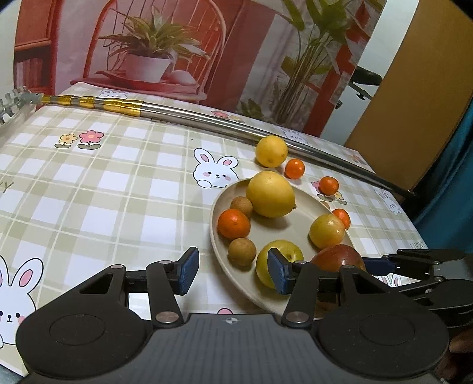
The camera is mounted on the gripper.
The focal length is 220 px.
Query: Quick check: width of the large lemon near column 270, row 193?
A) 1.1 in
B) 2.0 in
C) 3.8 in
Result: B
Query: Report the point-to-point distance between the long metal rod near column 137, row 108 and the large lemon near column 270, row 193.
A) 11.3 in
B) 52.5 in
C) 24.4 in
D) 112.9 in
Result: A
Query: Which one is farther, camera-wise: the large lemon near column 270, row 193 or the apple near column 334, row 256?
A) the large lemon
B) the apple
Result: A
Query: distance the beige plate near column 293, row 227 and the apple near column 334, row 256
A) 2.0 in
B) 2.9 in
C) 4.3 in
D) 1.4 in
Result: C
